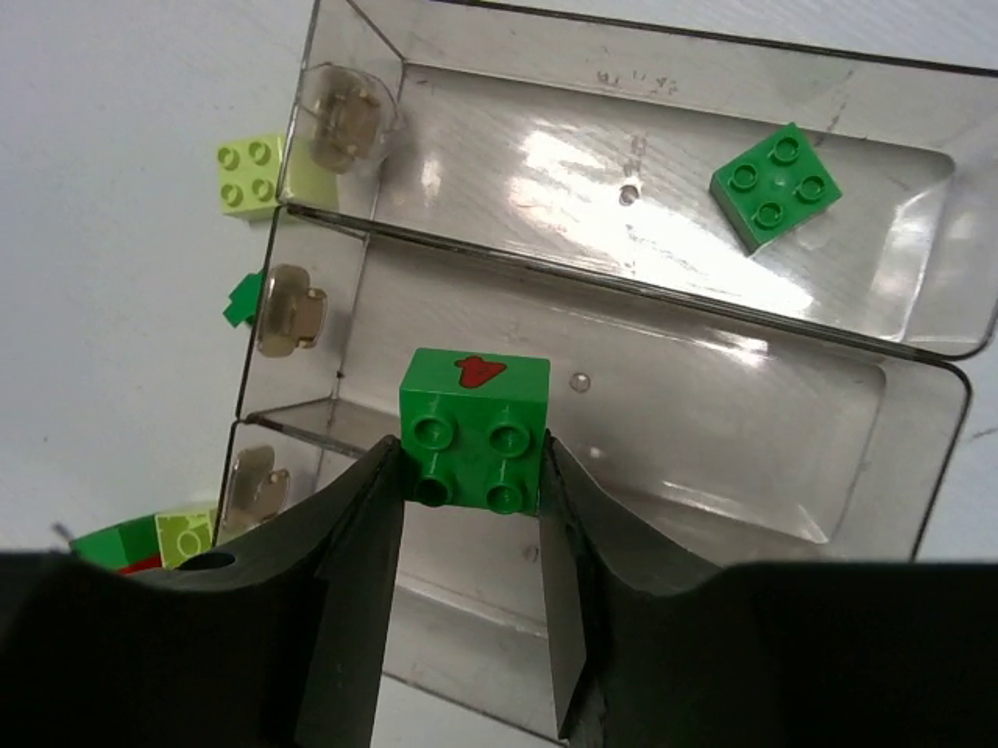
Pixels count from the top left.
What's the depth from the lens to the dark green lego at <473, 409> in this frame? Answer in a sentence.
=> The estimated depth of the dark green lego at <473, 409> from the camera is 0.129 m.
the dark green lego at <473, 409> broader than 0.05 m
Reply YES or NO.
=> NO
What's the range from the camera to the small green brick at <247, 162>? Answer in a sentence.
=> The estimated depth of the small green brick at <247, 162> from the camera is 0.269 m.
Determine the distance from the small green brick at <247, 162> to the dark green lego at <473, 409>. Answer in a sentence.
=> The distance from the small green brick at <247, 162> to the dark green lego at <473, 409> is 0.205 m.
